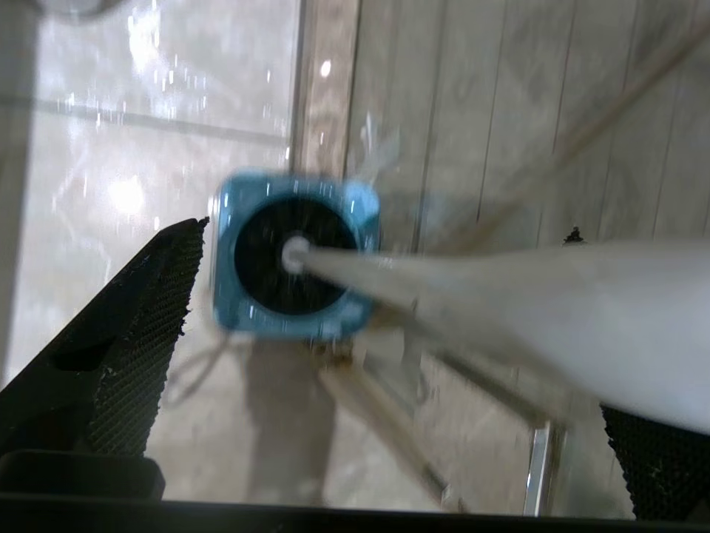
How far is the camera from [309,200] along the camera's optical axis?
11.65 inches

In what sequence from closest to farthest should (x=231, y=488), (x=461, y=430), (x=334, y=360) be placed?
(x=461, y=430)
(x=334, y=360)
(x=231, y=488)

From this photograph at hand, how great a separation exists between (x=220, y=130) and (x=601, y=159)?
0.410 m

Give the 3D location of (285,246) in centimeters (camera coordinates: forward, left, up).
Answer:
(29.7, 4.4, 1.2)

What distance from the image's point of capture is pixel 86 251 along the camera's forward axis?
411 mm

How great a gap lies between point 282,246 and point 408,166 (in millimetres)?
212

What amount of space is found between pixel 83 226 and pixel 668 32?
653 millimetres

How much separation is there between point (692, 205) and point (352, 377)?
49.3 centimetres

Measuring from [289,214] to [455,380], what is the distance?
0.140 m

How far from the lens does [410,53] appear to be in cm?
44.8

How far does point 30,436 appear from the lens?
6.5 centimetres

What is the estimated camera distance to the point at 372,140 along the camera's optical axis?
1.458 feet

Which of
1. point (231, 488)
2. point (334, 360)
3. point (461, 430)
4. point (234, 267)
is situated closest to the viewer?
point (461, 430)

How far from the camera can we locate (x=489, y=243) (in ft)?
1.646

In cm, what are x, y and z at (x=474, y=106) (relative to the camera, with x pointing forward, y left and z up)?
(47.8, -11.8, 15.8)

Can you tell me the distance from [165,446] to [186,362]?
0.084 metres

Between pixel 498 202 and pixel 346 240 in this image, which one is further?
pixel 498 202

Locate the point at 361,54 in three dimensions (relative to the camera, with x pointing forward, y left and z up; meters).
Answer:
(0.427, -0.005, 0.189)

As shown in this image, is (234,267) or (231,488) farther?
(231,488)

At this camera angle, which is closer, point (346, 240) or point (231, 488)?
point (346, 240)

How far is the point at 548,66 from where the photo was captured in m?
0.501

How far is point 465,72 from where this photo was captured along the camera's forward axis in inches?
18.47

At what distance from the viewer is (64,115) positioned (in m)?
0.395
